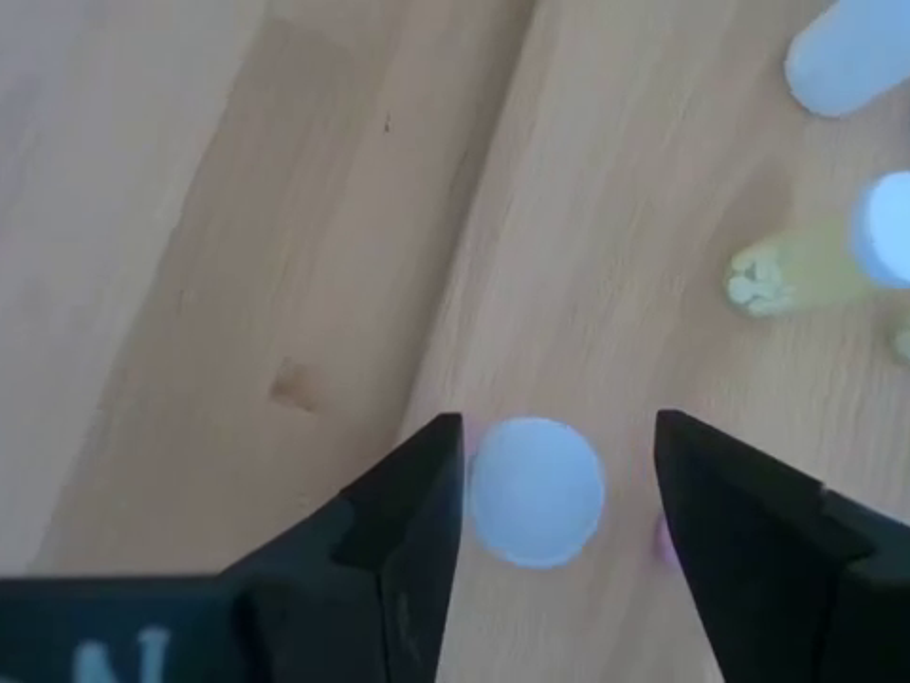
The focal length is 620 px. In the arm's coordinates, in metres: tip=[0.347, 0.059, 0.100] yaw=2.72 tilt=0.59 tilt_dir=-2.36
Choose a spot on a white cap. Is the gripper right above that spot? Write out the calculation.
White cap: at (537, 473)
Spot straight below the gripper: (563, 443)
Offset right in the picture ≈ -0.006 m
Offset up in the picture ≈ -0.005 m
Picture right, in the arm's axes = (cos(yaw), sin(yaw)) = (cos(2.72), sin(2.72)) = (-0.912, 0.409)
Picture up, in the arm's axes = (-sin(yaw), cos(yaw)) = (-0.409, -0.912)
Move = offset right × picture right + offset up × picture up = -0.006 × (-0.912, 0.409) + (-0.005) × (-0.409, -0.912) = (0.008, 0.002) m
New position = tip + move = (0.347, 0.059) + (0.008, 0.002) = (0.355, 0.061) m
Length of the move = √(0.008² + 0.002²) = 0.008 m
Lined up (within 0.02 m)? 0.008 < 0.02, so yes
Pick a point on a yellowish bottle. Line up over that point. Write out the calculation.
Yellowish bottle: at (891, 249)
Spot straight below the gripper: (563, 443)
Offset right in the picture ≈ 0.079 m
Offset up in the picture ≈ 0.043 m
Picture right, in the arm's axes = (cos(yaw), sin(yaw)) = (cos(2.72), sin(2.72)) = (-0.912, 0.409)
Picture up, in the arm's axes = (-sin(yaw), cos(yaw)) = (-0.409, -0.912)
Move = offset right × picture right + offset up × picture up = 0.079 × (-0.912, 0.409) + 0.043 × (-0.409, -0.912) = (-0.090, -0.007) m
New position = tip + move = (0.347, 0.059) + (-0.090, -0.007) = (0.257, 0.052) m
Length of the move = √((-0.090)² + (-0.007)²) = 0.090 m
Lined up to begin with (within 0.02 m)? 0.090 ≥ 0.02, so no
